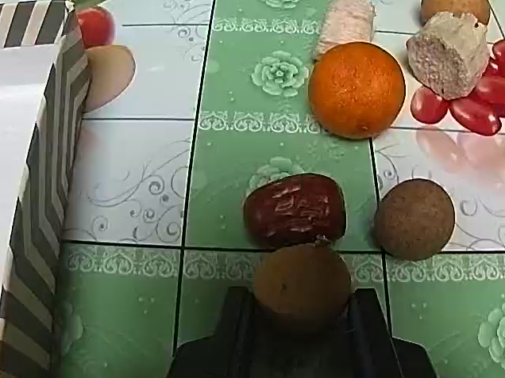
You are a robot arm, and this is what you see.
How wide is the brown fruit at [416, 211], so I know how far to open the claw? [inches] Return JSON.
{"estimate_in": 0.9}
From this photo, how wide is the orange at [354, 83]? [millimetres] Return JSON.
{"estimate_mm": 29}
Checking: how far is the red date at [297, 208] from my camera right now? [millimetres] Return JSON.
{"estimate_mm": 128}
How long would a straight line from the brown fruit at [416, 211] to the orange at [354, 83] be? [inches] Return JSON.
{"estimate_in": 1.7}
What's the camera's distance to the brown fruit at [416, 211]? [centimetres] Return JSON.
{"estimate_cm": 12.4}
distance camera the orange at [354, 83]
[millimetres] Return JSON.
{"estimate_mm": 142}
